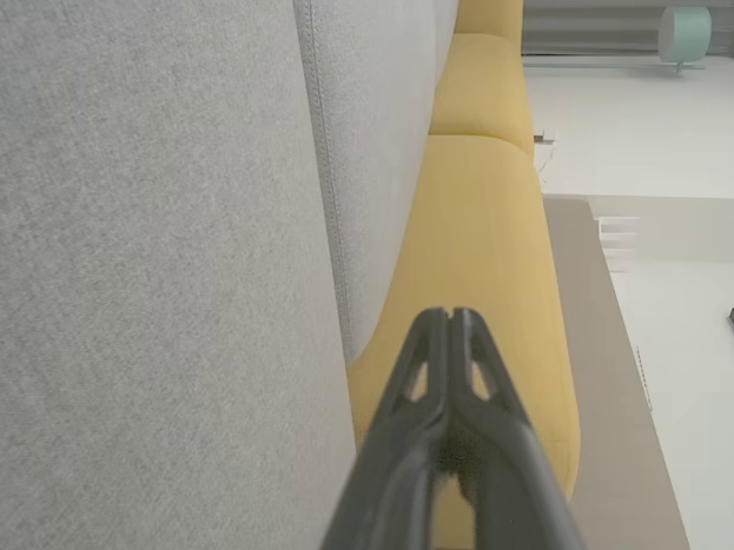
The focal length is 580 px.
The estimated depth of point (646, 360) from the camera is 166 cm.
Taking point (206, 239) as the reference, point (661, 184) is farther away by 174 cm.
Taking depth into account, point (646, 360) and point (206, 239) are 170 cm apart.
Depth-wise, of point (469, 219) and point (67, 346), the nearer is point (67, 346).
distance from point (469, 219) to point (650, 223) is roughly 108 cm
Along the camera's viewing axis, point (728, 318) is 177 cm out.
